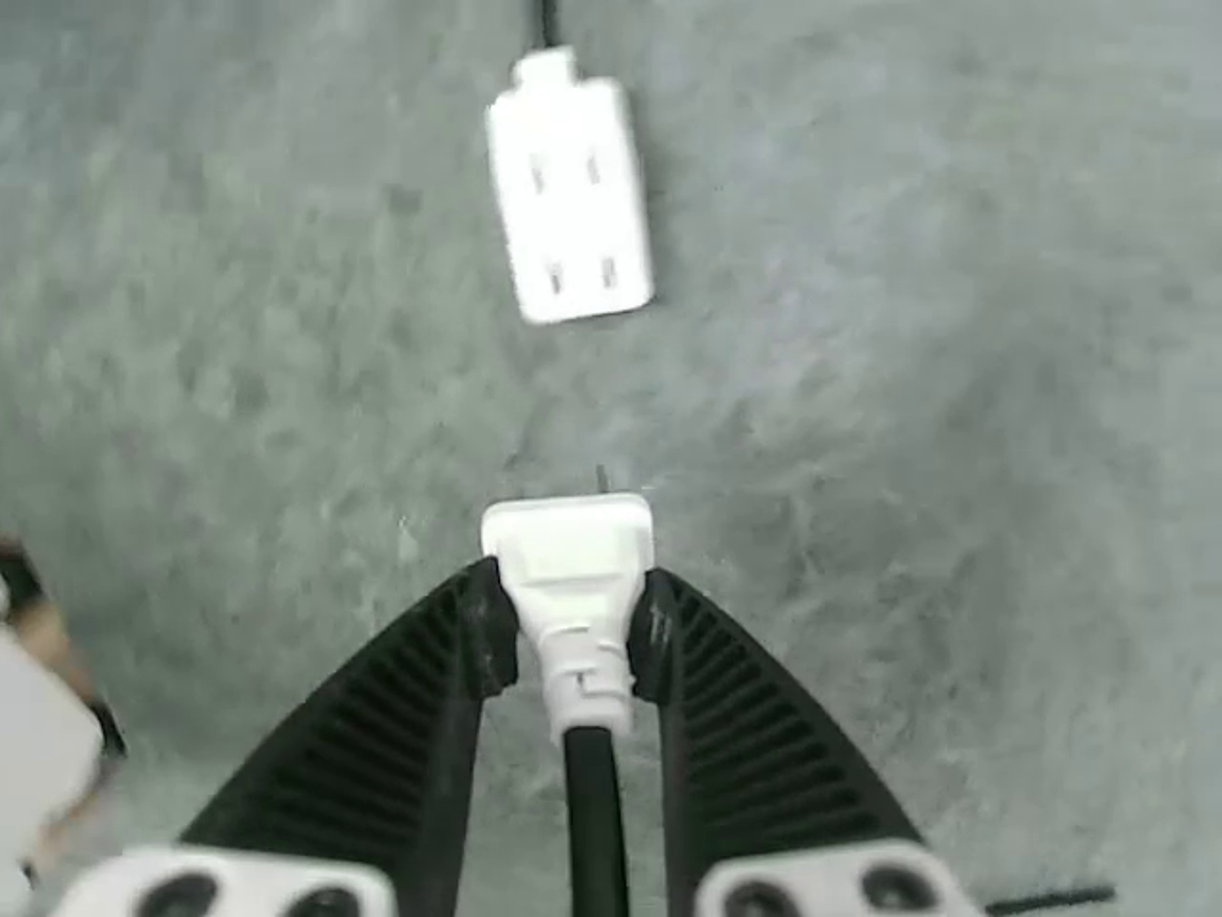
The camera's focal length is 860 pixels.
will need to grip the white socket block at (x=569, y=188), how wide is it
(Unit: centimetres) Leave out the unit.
3.5
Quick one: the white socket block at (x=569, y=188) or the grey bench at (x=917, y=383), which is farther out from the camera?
grey bench
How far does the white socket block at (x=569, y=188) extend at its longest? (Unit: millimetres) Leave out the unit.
61
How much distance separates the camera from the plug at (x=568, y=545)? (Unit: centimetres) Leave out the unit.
13.1
